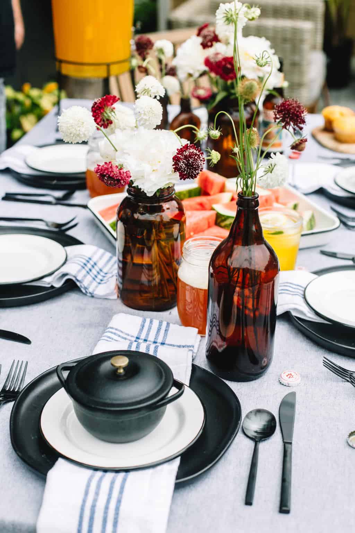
For the pot lid versus the brown glass vase at (242,298), closer to the camera is the pot lid.
The camera's distance to the white serving platter at (302,201) is greater than its distance to the white salad plate at (123,453) by 75 cm.
The camera is separated from the black dinner plate at (190,458) by 111 cm.
distance from the brown glass vase at (242,298) to the black-handled knife at (287,439) is roughly 20 cm
Looking at point (5,211) and the black-handled knife at (287,439), the one further back is point (5,211).
The z-distance from the camera to point (192,160) is 123 cm.
